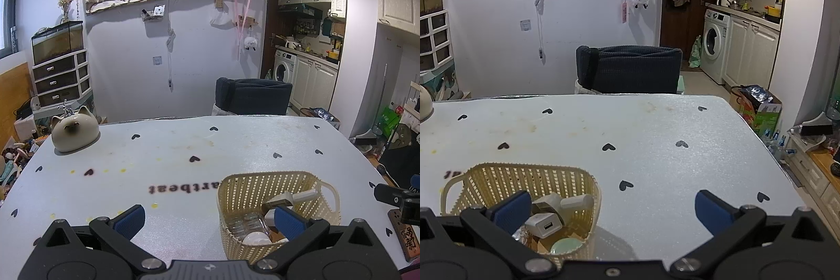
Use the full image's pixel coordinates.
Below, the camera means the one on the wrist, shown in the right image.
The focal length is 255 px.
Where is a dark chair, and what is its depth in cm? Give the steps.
Location: (629, 70)
Endpoints: (576, 69), (680, 69)
Span in the image = 680 - 576 = 104 px
Physical span ≈ 37.3 cm
Distance = focal length · physical span / span in the image = 255 · 37.3 / 104 = 91.5 cm
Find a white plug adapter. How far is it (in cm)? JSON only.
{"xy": [545, 225], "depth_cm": 30.4}
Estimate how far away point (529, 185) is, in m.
0.354
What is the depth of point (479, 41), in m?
1.194
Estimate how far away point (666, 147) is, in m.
0.535
